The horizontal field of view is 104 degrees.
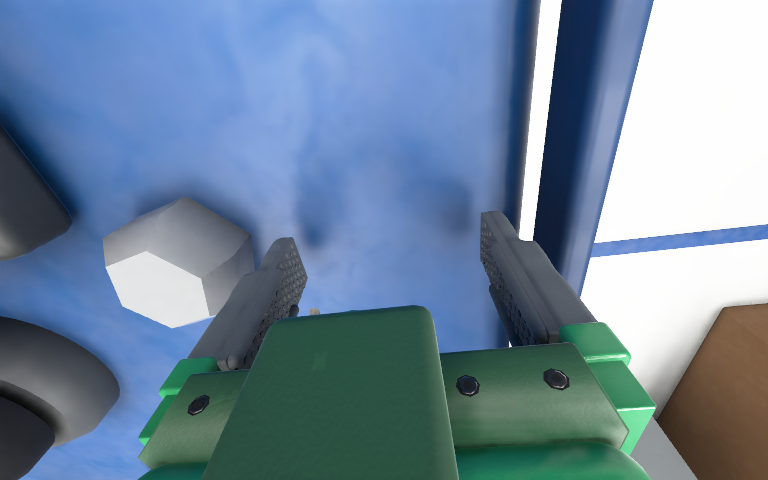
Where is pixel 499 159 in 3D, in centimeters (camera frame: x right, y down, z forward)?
(5.7, -4.0, 14.9)

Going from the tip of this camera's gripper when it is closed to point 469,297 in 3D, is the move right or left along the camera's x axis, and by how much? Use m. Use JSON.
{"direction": "right", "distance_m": 0.054}

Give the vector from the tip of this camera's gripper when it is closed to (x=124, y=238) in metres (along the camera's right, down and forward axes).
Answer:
(-0.129, -0.005, -0.011)

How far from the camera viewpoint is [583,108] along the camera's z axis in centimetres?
10.8

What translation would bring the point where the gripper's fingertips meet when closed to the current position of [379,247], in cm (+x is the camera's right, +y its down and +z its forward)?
(-0.5, 0.1, 2.0)

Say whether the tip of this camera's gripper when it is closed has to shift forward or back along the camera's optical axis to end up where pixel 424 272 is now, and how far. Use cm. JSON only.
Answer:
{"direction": "forward", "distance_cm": 2.9}

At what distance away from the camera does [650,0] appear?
8.9 centimetres

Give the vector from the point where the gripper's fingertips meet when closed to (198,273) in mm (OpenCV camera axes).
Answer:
(-93, 12, -11)

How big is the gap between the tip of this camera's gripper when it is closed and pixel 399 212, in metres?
0.021

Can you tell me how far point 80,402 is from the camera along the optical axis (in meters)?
0.227

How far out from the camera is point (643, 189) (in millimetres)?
1061

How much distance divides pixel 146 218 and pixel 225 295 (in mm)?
54

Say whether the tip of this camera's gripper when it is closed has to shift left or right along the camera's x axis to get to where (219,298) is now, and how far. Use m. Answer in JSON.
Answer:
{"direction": "left", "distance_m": 0.090}

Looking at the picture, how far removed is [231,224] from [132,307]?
65 mm

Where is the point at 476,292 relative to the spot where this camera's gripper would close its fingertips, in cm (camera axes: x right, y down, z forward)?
(5.8, 3.0, 3.6)

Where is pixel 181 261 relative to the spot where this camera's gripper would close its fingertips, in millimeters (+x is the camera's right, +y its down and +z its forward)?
(-100, 6, -13)

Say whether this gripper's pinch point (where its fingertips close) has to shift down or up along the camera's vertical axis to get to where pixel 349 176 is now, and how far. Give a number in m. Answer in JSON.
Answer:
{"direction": "up", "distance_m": 0.037}

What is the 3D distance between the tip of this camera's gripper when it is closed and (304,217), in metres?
0.051

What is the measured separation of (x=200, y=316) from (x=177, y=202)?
0.201 feet

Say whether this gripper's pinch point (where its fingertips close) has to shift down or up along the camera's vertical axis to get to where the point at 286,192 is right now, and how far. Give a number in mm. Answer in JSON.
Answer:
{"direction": "up", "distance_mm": 29}
